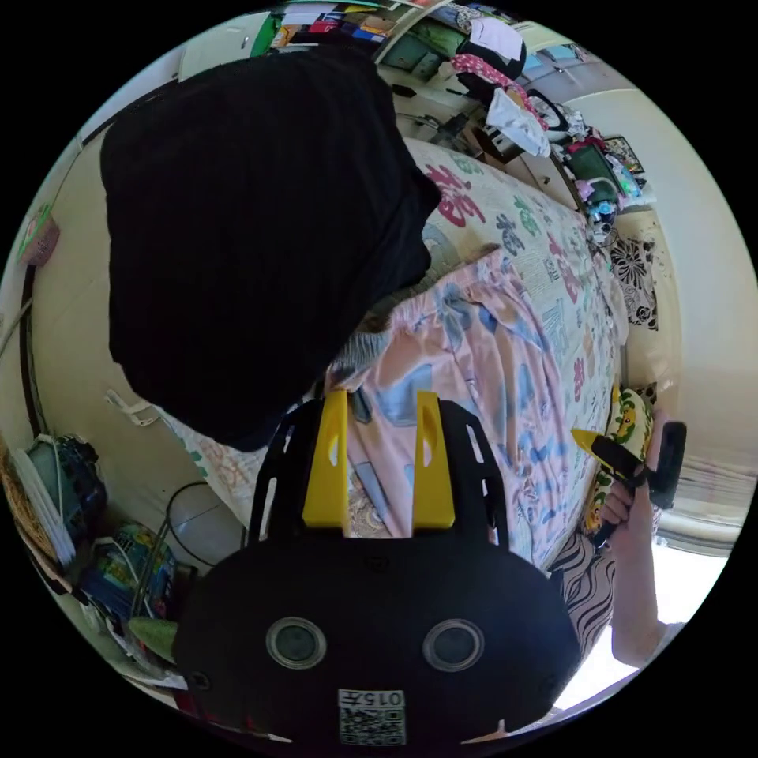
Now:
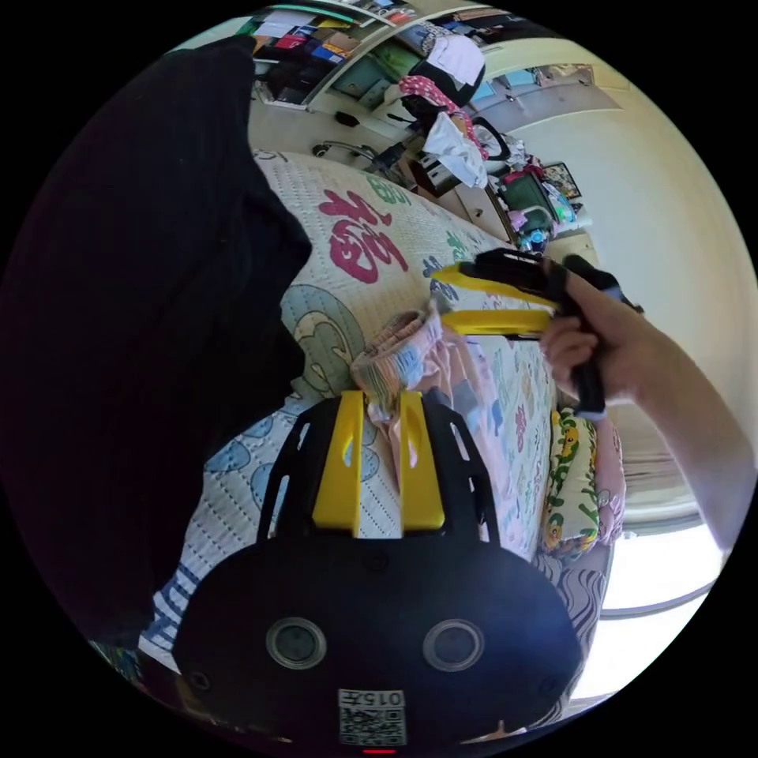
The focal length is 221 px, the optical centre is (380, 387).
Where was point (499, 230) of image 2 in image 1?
[567, 199]
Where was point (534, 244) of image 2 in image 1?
[603, 215]
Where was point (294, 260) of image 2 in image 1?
[432, 202]
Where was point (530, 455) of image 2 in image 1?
[586, 412]
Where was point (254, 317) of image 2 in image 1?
[416, 225]
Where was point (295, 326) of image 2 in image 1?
hidden
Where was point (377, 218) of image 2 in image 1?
[461, 184]
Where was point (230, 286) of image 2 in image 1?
[411, 206]
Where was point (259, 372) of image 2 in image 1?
[414, 253]
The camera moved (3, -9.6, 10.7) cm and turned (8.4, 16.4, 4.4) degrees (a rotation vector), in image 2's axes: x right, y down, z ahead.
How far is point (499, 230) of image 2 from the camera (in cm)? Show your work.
Match in image 1: (567, 199)
Lens distortion: too large to triangulate
Depth ≈ 116.5 cm
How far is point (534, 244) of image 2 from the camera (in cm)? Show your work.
Match in image 1: (603, 215)
Lens distortion: too large to triangulate
Depth ≈ 122.4 cm
